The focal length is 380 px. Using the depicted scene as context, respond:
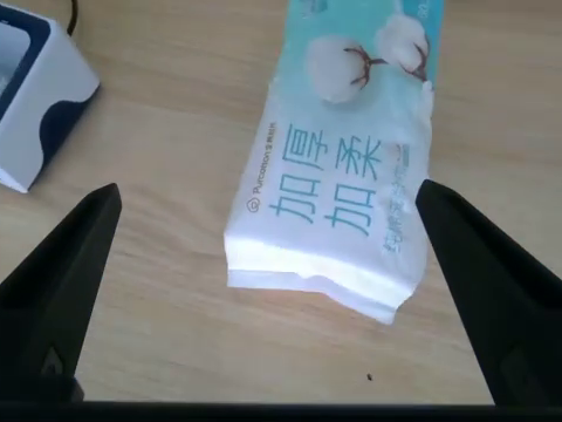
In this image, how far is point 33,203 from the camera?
10.25 inches

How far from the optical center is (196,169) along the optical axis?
28.2 centimetres

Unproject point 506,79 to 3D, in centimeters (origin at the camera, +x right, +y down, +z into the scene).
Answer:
(18.2, -10.7, 32.6)

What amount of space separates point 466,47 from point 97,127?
31.5cm

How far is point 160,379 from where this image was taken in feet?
0.75

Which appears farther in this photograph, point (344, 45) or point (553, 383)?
point (344, 45)

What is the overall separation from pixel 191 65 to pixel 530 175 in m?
0.28

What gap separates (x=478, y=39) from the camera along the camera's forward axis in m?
0.34

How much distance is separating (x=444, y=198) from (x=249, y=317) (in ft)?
0.55

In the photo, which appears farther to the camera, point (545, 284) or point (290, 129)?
point (290, 129)

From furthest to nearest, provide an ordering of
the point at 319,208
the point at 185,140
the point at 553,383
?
1. the point at 185,140
2. the point at 319,208
3. the point at 553,383

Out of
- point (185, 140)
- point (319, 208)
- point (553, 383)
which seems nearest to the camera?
point (553, 383)

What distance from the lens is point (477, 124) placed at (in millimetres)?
307

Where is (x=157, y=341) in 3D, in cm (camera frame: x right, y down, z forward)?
(-8.0, 8.4, 23.6)

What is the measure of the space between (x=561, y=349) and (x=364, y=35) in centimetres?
22.5

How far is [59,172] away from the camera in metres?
0.27

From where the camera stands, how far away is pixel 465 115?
1.016 ft

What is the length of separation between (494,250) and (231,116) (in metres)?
0.24

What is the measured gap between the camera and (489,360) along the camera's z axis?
0.301ft

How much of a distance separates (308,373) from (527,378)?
176 mm

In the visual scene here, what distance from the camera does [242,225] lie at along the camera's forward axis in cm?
20.3

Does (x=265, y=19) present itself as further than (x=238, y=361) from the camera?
Yes

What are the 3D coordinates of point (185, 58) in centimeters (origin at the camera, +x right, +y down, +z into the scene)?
(-8.3, -13.2, 32.0)
